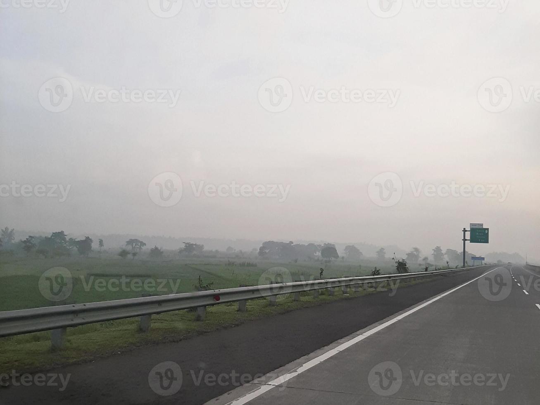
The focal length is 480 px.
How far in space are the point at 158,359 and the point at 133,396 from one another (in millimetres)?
1899

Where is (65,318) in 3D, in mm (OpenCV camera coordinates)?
(-3123, 1776, 7297)

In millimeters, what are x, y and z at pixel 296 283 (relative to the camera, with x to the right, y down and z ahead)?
(880, 2661, 15664)

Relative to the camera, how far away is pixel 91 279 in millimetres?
48875

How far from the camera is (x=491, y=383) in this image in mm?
6637

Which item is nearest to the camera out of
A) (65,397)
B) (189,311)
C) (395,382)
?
(65,397)

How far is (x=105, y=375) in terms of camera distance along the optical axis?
6.30 meters

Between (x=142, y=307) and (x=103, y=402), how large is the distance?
372cm

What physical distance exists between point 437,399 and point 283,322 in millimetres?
6470

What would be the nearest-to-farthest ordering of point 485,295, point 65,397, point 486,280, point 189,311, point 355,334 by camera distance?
point 65,397
point 355,334
point 189,311
point 485,295
point 486,280

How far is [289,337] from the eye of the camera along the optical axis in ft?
32.3

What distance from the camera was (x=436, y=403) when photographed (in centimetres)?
561

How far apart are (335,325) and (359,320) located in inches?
47.5

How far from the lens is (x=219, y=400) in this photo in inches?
215

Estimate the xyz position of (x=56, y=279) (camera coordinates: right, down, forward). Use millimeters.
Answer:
(-21399, 7761, 47875)

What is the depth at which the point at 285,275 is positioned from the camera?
35.3 metres

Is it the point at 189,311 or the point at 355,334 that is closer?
the point at 355,334

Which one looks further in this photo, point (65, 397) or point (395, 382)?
point (395, 382)

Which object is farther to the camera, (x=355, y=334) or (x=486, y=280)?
(x=486, y=280)

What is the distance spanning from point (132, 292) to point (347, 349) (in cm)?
2458

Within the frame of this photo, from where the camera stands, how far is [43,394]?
5461 mm

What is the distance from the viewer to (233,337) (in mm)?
9562

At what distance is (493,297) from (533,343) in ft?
46.4
